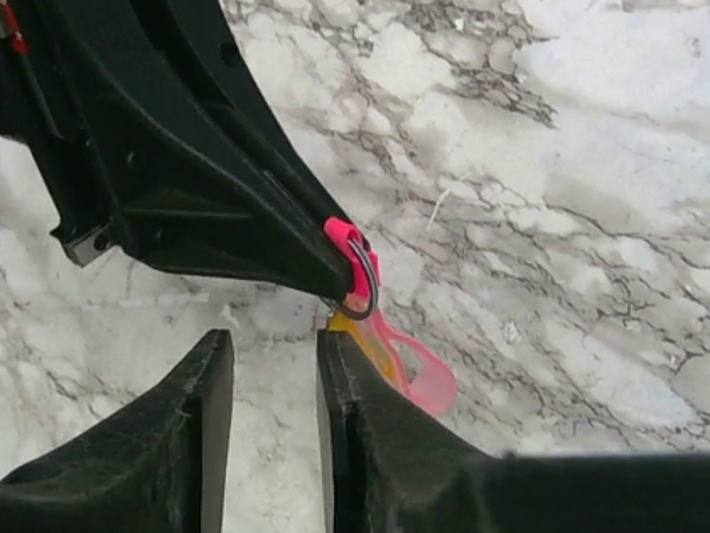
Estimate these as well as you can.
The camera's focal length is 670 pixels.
From the lens, the spot at pixel (130, 149) is about 0.207 m away.
The spot at pixel (64, 73) is at a depth of 0.185 m.
The distance from the spot at pixel (557, 19) to the spot at pixel (569, 167) is 0.095 m.
